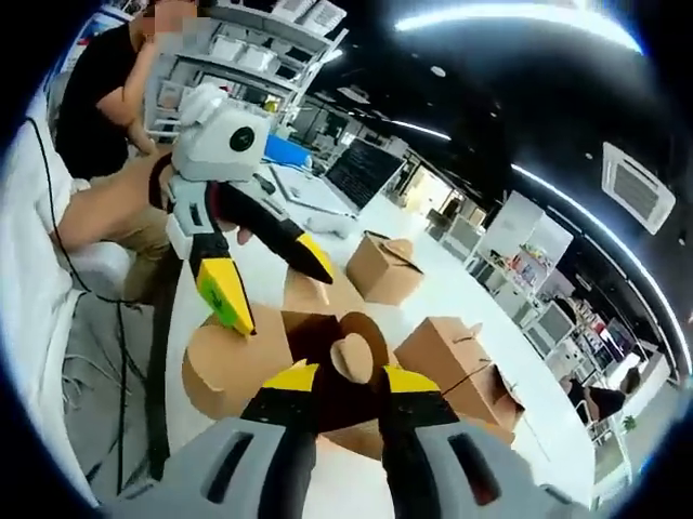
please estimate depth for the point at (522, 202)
151.8in
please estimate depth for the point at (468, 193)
190.9in
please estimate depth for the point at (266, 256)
13.7in
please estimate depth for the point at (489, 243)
169.5in
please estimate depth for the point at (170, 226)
4.7in
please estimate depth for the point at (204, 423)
4.6in
